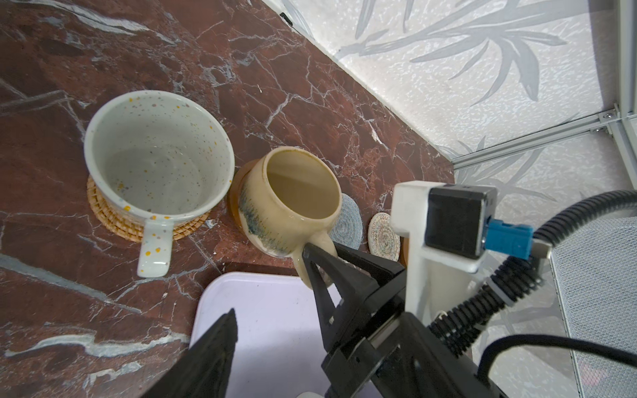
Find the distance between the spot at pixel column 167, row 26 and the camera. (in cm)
Looking through the camera, the spot at pixel column 167, row 26 is about 27.4 centimeters away.
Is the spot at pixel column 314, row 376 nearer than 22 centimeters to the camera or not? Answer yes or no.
no
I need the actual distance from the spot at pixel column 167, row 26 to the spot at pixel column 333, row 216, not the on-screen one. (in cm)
The direct distance between the spot at pixel column 167, row 26 and the spot at pixel column 333, row 216 works out to 29.8 centimeters.
